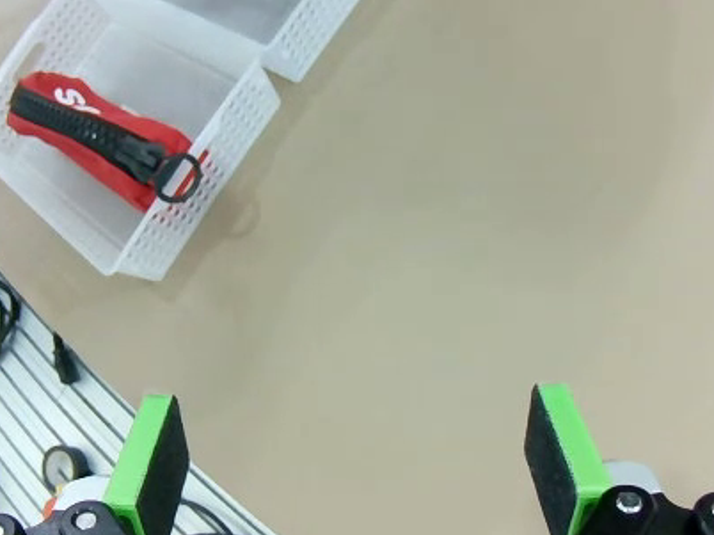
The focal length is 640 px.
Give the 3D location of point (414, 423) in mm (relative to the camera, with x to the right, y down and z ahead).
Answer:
(41, 112, 452)

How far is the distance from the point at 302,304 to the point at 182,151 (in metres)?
0.159

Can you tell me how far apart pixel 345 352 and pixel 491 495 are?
14.9 cm

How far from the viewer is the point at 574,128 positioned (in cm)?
47.1

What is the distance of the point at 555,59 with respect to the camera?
1.605 ft

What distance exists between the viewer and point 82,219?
0.583 m

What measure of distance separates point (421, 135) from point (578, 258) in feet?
0.518

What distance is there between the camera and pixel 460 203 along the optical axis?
19.03 inches

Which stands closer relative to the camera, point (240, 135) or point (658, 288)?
point (658, 288)

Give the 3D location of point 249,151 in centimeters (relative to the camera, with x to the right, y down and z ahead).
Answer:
(-9.3, -10.0, 55.0)

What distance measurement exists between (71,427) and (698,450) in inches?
25.39

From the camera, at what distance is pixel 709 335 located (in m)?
0.405

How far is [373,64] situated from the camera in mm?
537

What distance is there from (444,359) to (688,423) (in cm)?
18.0

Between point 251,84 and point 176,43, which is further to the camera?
point 176,43

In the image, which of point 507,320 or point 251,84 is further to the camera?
point 251,84

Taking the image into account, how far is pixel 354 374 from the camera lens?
474mm

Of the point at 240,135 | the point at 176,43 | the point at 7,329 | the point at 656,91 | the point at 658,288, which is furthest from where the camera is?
the point at 7,329

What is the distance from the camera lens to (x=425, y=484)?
0.438 meters

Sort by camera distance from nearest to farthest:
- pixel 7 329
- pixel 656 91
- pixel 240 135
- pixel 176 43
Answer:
pixel 656 91 → pixel 240 135 → pixel 176 43 → pixel 7 329

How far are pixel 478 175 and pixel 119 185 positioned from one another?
0.300m

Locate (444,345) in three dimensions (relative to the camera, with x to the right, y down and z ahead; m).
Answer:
(0.063, 0.056, 0.460)

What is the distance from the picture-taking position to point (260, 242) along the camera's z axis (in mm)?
524
